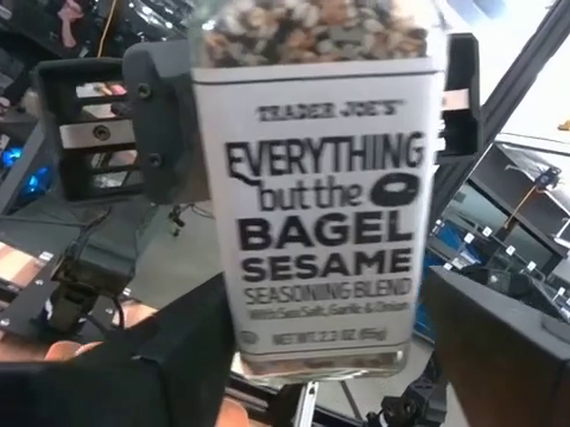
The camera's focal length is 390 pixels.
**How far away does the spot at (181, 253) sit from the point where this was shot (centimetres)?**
318

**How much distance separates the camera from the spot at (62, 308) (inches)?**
20

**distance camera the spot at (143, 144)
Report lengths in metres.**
0.15

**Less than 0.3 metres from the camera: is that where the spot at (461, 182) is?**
No.

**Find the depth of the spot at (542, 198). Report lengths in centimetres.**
407

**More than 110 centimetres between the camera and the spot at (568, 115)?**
Yes.

